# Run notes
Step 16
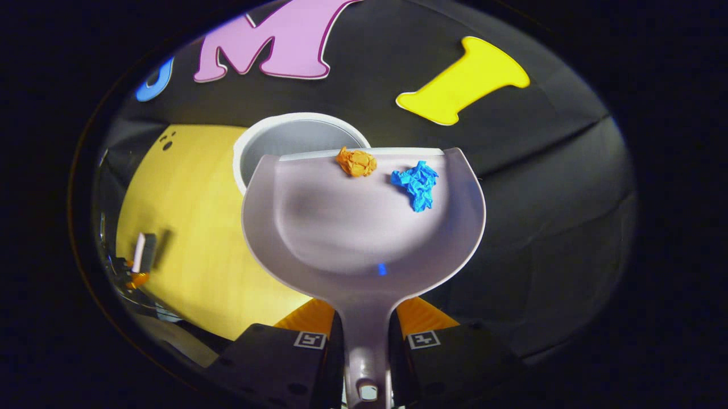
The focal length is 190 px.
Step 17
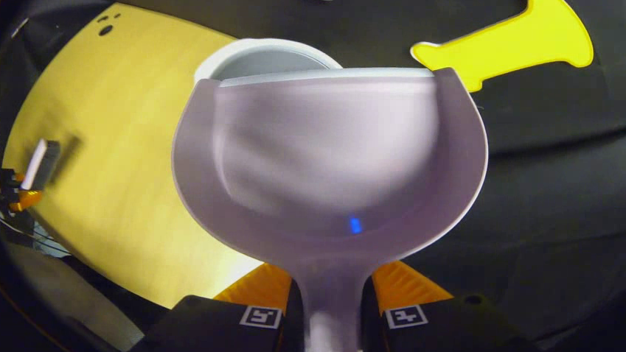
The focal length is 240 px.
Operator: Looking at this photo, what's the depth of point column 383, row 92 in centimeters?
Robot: 16.4 cm.
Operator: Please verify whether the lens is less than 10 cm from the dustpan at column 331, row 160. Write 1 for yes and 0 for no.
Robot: 0
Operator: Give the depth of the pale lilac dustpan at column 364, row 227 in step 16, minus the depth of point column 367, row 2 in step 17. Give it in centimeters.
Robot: -7.4 cm.
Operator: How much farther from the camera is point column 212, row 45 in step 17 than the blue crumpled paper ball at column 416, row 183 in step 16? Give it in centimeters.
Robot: 31.7 cm.
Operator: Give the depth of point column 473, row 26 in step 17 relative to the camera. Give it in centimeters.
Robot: 20.3 cm.
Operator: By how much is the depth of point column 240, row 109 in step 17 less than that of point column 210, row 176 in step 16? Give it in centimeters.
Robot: 21.9 cm.
